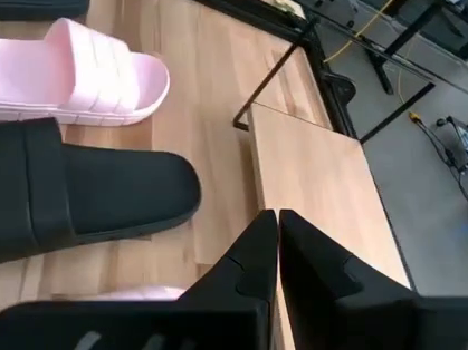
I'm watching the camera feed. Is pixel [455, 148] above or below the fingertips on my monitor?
Above

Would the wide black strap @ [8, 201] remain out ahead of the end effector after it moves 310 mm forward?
No

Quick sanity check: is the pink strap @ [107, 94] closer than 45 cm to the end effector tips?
Yes

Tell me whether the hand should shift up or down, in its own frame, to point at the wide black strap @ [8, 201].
Down

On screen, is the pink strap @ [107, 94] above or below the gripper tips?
Above

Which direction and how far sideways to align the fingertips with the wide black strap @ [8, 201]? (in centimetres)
17.3 cm left

